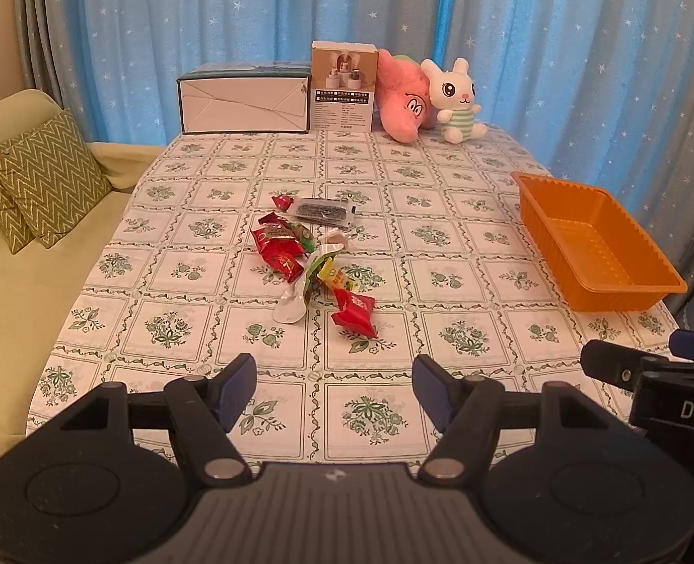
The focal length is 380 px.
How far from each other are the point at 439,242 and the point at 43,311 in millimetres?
955

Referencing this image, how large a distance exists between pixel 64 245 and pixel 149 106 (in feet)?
1.89

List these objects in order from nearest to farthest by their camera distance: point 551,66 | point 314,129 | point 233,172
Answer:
point 233,172, point 314,129, point 551,66

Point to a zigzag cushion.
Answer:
(43, 178)

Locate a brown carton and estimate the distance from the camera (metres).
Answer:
(343, 86), 0.698 metres

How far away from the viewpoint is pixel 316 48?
2.109 ft

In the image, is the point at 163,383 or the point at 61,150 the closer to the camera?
the point at 163,383

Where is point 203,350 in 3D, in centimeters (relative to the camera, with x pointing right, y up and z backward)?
(-13.8, -6.6, -34.0)

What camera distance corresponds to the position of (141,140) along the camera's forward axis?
1.20m

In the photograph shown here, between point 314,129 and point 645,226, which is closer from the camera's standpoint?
point 314,129

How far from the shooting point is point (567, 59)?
78.8cm

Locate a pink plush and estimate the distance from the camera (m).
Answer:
(403, 97), 0.727 m

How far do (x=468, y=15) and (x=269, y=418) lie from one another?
0.97 meters

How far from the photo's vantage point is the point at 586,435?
6.3cm

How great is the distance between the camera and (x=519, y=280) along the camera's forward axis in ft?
1.47

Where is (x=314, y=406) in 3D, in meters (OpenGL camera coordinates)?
(-0.027, -0.107, -0.310)

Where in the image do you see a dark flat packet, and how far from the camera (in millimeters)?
(322, 212), 493 millimeters

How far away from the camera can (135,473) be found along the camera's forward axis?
0.05 metres

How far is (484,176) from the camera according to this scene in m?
0.66

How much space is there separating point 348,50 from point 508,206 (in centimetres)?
43.1

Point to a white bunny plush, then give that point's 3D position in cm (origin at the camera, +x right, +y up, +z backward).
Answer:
[455,97], at (22.8, 38.1, -69.7)

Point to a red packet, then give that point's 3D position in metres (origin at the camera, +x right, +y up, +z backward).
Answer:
[353,313], at (0.006, -0.029, -0.353)

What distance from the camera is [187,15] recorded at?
86.2 centimetres
